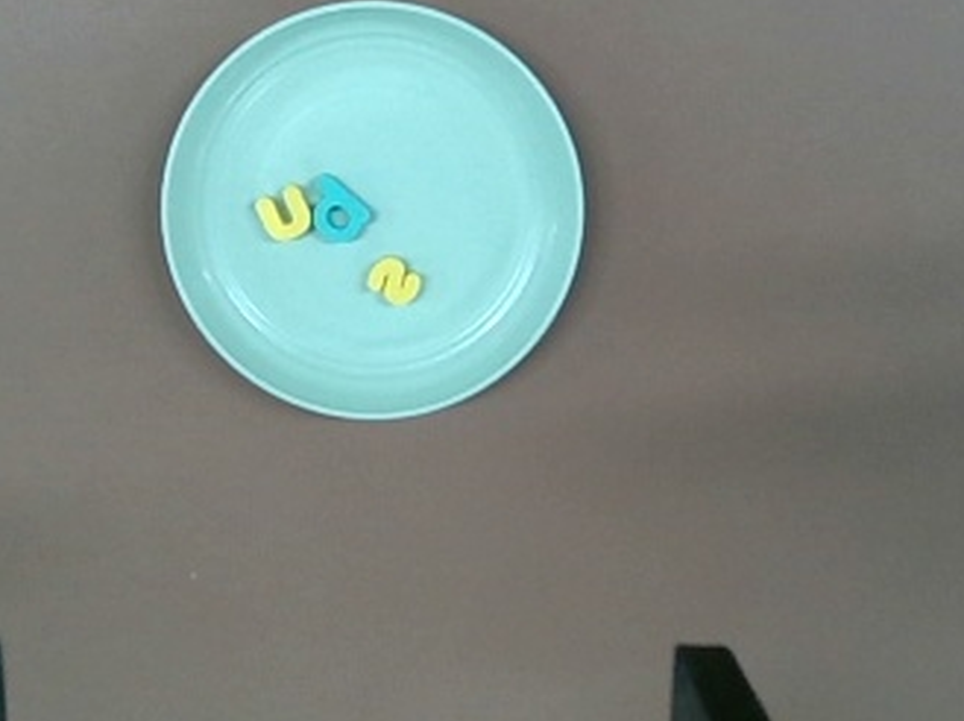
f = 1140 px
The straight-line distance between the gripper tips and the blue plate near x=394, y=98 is 40 cm.
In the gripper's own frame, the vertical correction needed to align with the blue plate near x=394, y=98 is 9 cm up.
